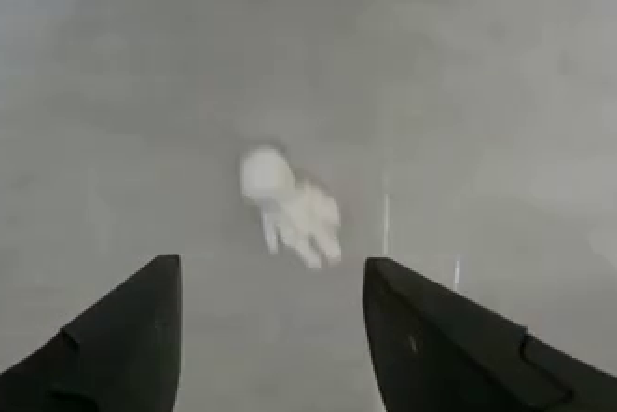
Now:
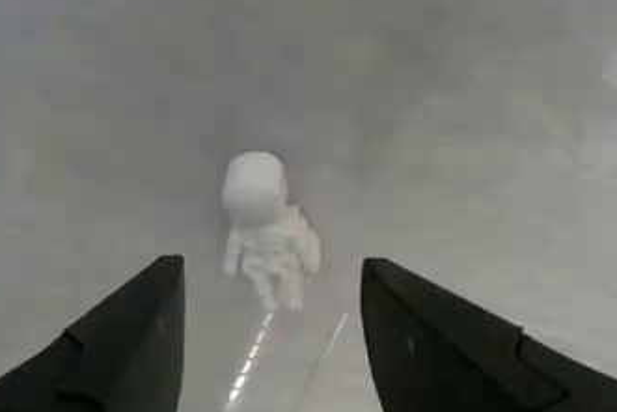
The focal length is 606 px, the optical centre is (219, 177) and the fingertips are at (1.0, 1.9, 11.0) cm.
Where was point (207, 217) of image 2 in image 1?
[234, 205]
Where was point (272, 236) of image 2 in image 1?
[296, 209]
